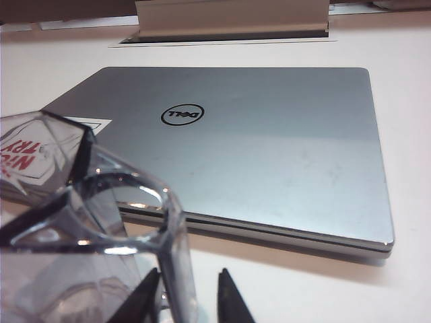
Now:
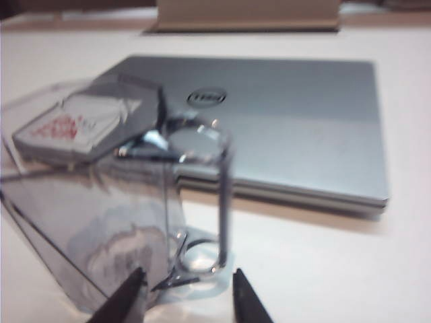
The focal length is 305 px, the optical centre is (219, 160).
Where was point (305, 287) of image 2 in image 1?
out of view
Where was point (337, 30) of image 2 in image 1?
[326, 33]
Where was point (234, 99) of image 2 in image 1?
[214, 116]
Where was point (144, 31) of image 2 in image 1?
[123, 40]
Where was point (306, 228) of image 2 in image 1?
[295, 277]
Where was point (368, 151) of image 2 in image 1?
[366, 177]
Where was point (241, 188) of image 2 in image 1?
[219, 227]
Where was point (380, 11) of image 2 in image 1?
[372, 11]
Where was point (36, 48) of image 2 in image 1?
[10, 61]
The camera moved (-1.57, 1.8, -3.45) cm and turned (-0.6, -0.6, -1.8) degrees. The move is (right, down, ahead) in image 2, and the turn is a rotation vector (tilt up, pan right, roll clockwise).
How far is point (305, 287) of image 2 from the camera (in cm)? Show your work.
Same point in image 1: out of view, so can't triangulate
Estimated depth ≈ 16.8 cm
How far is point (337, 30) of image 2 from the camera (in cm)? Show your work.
Same point in image 1: (326, 33)
Lens distortion: small
Corrected for the turn = (326, 33) rotated by (0.6, 0.6, 1.8) degrees = (334, 32)
Shift in x = 334 - 337 = -3 px, too small to triangulate
Estimated depth ≈ 51.4 cm
